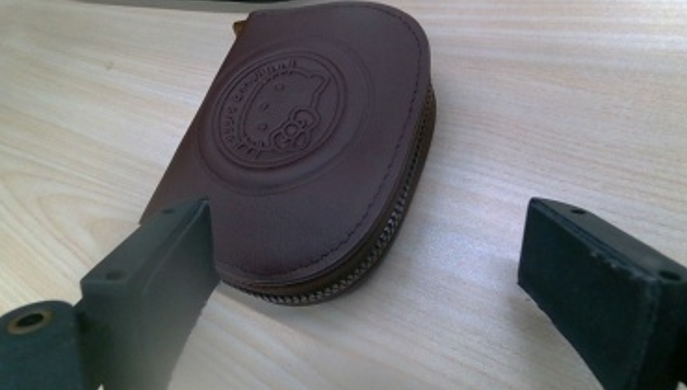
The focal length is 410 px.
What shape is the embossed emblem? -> The emblem is round.
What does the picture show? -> A dark brown zippered case embossed with a cartoon cat's face lies on a light wood-grain surface between two dark gripper fingers.
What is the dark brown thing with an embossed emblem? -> A zippered wallet or case
how far away is pixel (548,218) from the pouch at (309,145)
Answer in a sentence. -> It comes to 0.072 m.
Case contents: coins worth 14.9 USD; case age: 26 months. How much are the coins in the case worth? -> The coins in the case are worth 14.9 USD.
